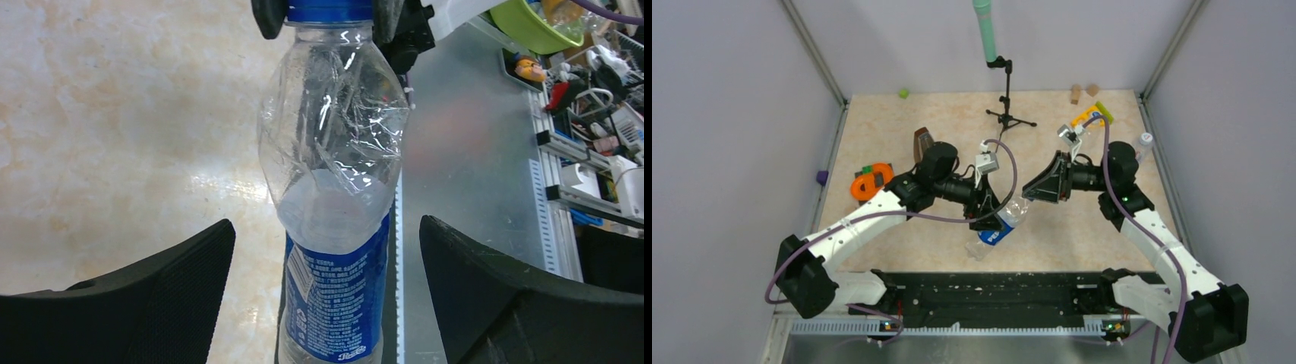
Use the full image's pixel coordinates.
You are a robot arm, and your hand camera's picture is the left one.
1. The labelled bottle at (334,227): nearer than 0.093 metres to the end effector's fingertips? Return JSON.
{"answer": true}
